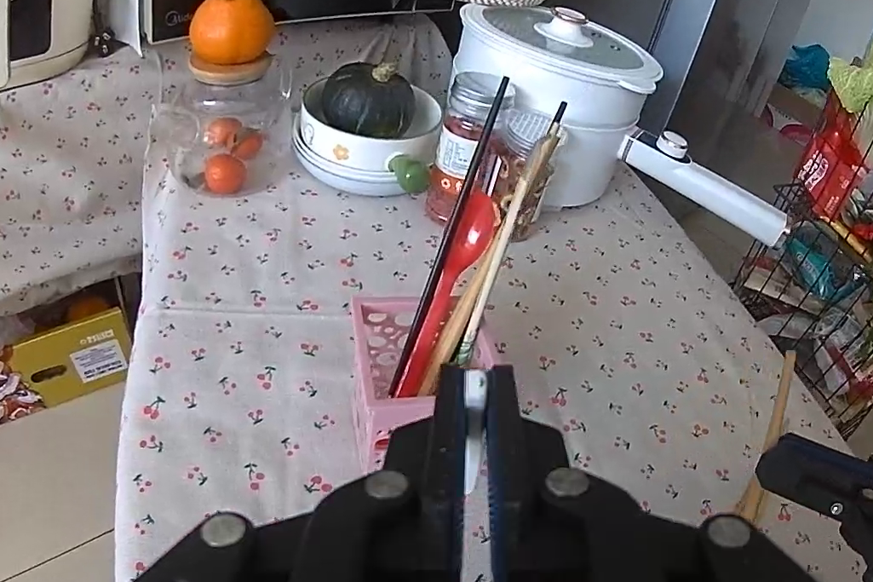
<question>the depth at the pink basket?</question>
<answer>Approximately 12in</answer>
<question>Would you say the squash @ 367,99 is wider than 2in? Write 1 for yes and 0 for no.</question>
<answer>1</answer>
<question>What's nearer the camera in this picture, the red spoon or the squash @ 367,99?</question>
<answer>The red spoon</answer>
